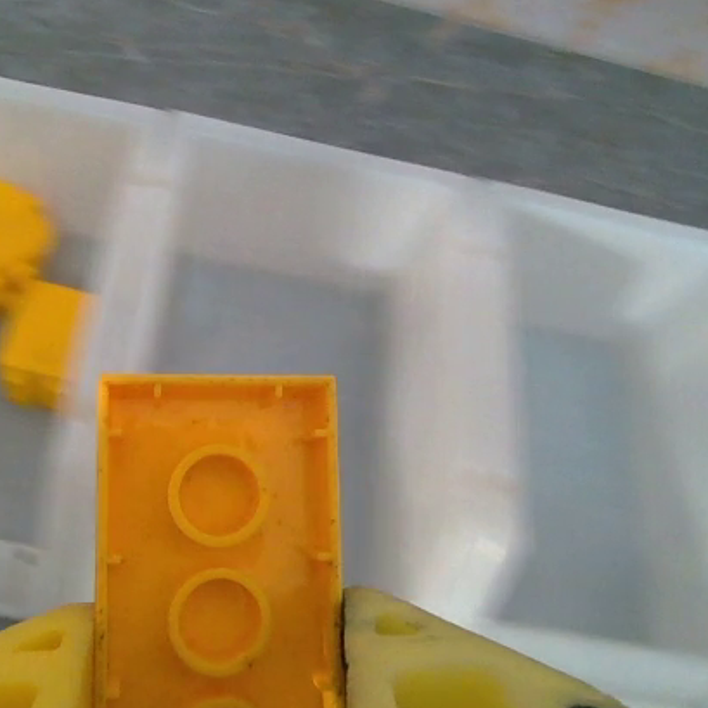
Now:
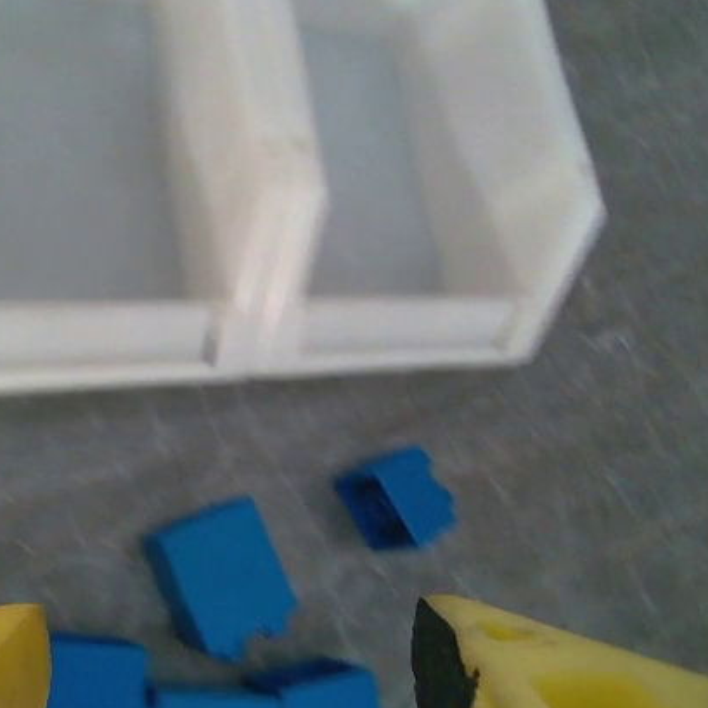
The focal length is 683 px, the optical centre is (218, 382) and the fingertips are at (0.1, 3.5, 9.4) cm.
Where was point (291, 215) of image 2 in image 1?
[485, 550]
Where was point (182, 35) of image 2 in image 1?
[405, 338]
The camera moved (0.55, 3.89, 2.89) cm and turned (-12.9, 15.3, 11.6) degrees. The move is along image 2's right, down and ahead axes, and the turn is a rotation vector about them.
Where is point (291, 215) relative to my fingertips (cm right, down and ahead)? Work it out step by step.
Match in image 1: (485, 550)
Lens distortion: small
With the camera's turn undone = (485, 550) rotated by (12.9, -15.3, -11.6) degrees = (298, 353)
Parallax in y = 353 - 215 = 138 px
Pixels from centre = 353 - 382 = -29 px
Depth = (focal length * move down - pixels from centre * move ahead) / parallax = (683 * 3.89 - (-29) * 2.89) / 138 = (2656.87 - (-83.81)) / 138 = 2740.68 / 138 = 19.9 cm
Right of the camera = (x - centre x) * depth / focal length = (291 - 218) * 19.9 / 683 = 2.1 cm
Down from the camera = (y - centre y) * depth / focal length = (215 - 382) * 19.9 / 683 = -4.9 cm
Offset = (right, down, depth) - fingertips = (2.1, -4.9, 19.9) - (0.1, 3.5, 9.4) = (2.0, -8.4, 10.5) cm
Would the fingertips close on that exact spot? no
